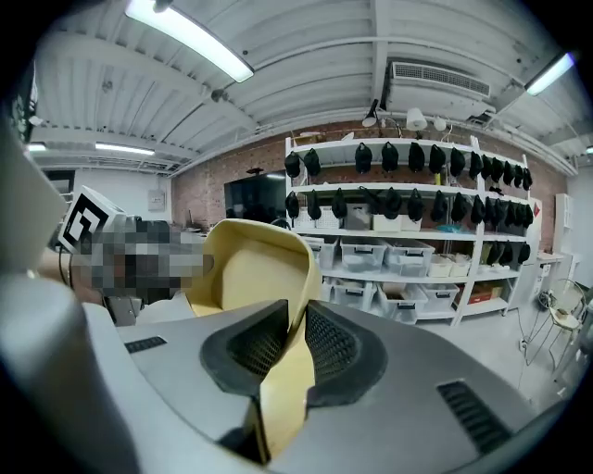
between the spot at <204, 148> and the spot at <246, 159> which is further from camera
The spot at <204, 148>
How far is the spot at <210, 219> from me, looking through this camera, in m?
3.0 m
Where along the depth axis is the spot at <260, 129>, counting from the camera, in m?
2.1 m
